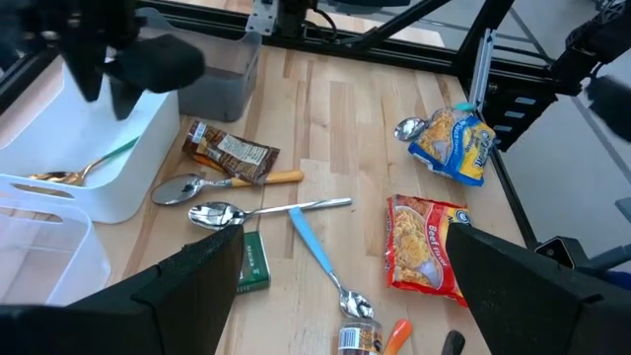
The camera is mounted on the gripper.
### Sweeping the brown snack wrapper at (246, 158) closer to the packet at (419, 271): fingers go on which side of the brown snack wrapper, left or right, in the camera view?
left

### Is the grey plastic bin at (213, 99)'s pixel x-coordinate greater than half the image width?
no

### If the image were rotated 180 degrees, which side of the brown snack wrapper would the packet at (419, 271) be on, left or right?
left

